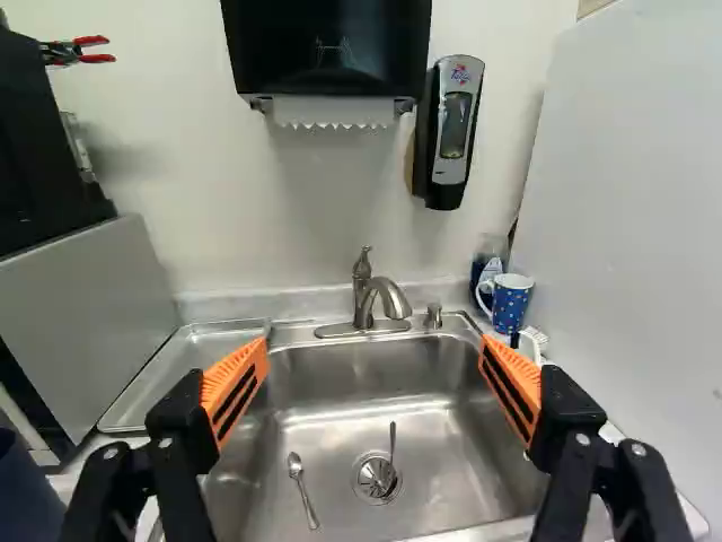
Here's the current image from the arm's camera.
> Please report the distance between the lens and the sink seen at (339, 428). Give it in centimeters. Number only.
69.4
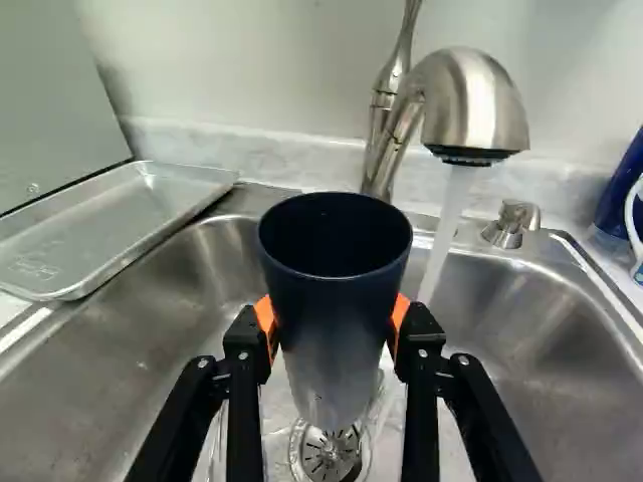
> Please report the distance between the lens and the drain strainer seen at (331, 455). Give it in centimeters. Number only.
32.4
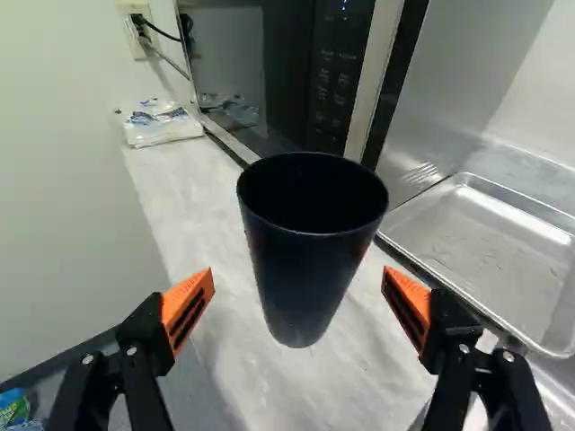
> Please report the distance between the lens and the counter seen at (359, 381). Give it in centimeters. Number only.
19.6
